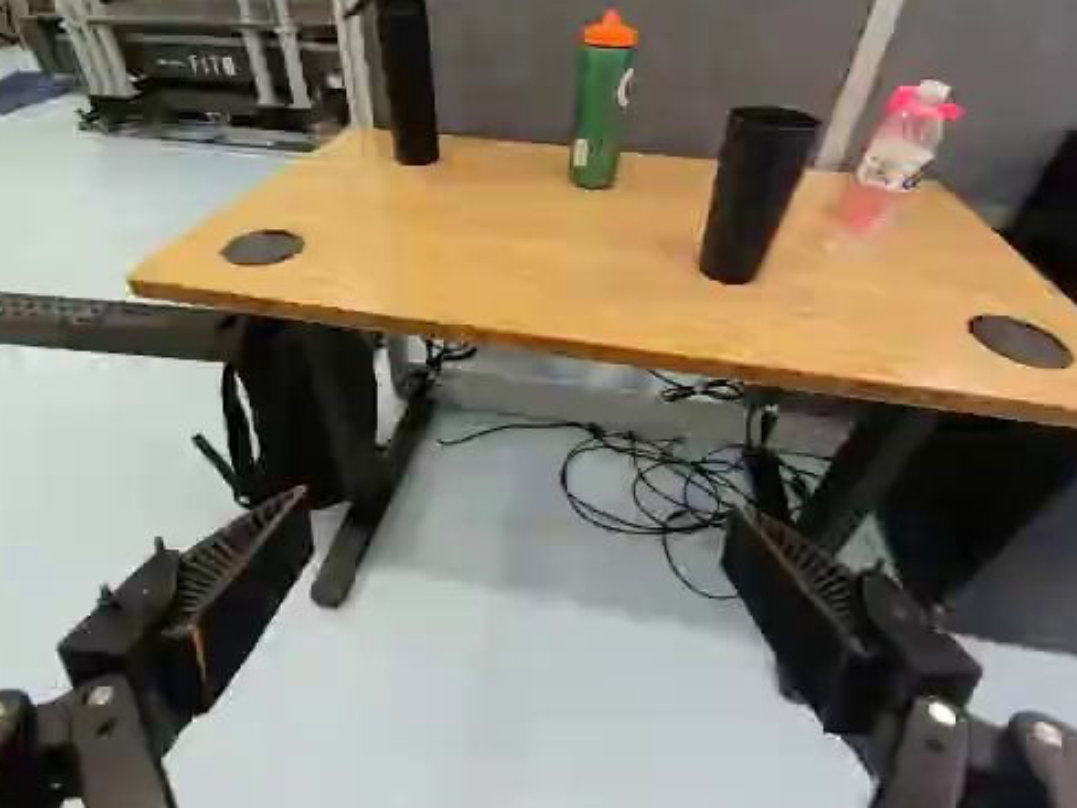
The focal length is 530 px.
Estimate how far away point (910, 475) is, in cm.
105.5
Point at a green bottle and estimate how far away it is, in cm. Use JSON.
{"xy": [608, 54], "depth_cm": 65.0}
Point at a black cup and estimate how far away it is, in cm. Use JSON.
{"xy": [769, 142], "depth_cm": 47.1}
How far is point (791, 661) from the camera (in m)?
0.139
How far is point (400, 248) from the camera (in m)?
0.626
